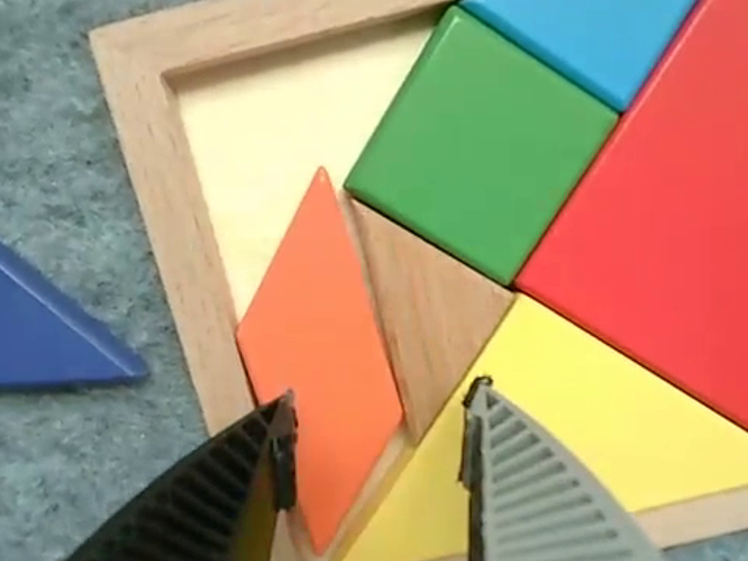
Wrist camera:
What's the grasp width for the green square seen at (478,139)? No need to be exact.
Answer:
35 mm
Depth estimate for the wood-coloured triangle seen at (430,314), please. No need to be exact.
Answer:
131 mm
